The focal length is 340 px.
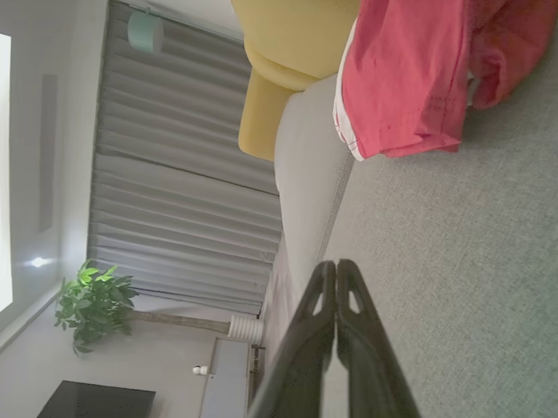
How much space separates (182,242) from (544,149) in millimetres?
4244

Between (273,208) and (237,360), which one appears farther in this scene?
(273,208)

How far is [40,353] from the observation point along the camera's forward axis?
316.1cm

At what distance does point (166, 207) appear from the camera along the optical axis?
406.8 cm

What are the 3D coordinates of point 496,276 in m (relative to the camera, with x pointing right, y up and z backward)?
(0.104, -0.032, -0.146)

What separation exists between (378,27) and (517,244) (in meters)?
0.161

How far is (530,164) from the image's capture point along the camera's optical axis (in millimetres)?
143

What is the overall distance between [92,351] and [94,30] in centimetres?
300.7

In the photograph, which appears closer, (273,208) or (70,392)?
(70,392)

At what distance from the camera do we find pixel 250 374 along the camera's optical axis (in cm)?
304.5

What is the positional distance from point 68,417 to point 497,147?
326.6 centimetres

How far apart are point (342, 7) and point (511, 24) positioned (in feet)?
1.524

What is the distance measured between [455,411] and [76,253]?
4.592 m

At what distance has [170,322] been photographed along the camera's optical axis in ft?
12.626

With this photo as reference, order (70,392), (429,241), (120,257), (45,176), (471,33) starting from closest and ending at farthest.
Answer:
(471,33)
(429,241)
(70,392)
(45,176)
(120,257)

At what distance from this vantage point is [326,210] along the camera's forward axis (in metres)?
0.687

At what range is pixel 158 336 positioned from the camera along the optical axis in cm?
366.4

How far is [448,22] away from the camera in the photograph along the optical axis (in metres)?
0.154

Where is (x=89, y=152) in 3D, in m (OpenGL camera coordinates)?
(-1.909, 0.558, -3.813)

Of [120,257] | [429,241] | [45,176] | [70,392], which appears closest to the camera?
[429,241]

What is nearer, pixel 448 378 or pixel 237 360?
pixel 448 378

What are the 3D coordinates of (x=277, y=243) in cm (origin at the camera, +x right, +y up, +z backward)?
(-1.0, -43.4, -423.4)

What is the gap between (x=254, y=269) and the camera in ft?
14.254
